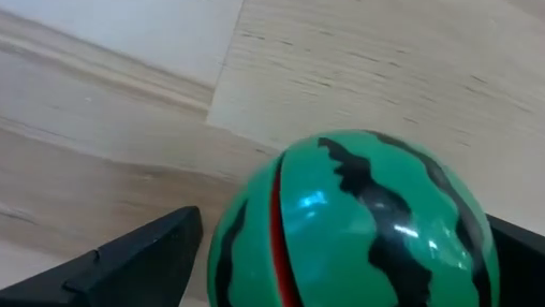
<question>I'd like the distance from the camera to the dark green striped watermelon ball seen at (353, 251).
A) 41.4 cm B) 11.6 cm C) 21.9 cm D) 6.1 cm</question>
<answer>D</answer>
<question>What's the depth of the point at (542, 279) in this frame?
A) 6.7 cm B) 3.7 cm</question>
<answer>A</answer>
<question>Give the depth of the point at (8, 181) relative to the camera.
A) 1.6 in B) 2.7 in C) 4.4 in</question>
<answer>C</answer>
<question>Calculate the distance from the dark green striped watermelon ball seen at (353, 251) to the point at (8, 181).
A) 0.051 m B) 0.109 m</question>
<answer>B</answer>
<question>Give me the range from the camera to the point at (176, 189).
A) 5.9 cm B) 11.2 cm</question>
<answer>B</answer>
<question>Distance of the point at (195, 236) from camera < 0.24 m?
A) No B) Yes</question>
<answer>B</answer>
